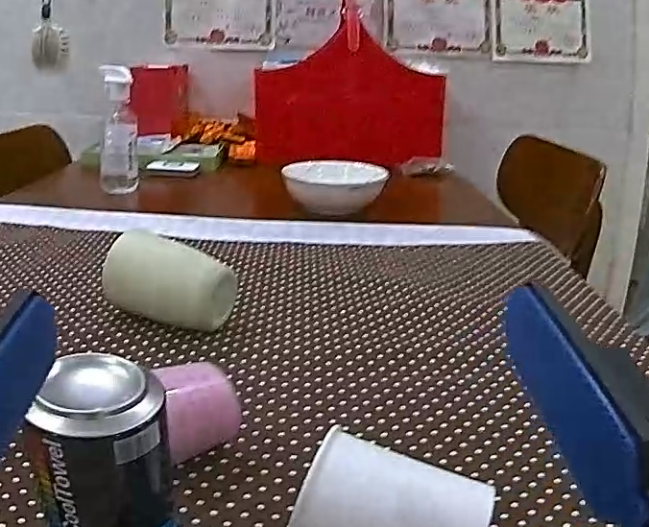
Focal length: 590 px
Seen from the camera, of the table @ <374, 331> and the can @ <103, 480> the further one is the table.
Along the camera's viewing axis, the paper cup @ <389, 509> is 26 centimetres out.
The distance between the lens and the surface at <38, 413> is 21 centimetres.
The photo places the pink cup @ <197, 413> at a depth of 34 centimetres.
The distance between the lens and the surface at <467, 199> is 105 centimetres.
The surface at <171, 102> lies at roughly 128 centimetres from the camera.
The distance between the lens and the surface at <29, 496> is 30 centimetres.
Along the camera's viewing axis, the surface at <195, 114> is 142 centimetres out.
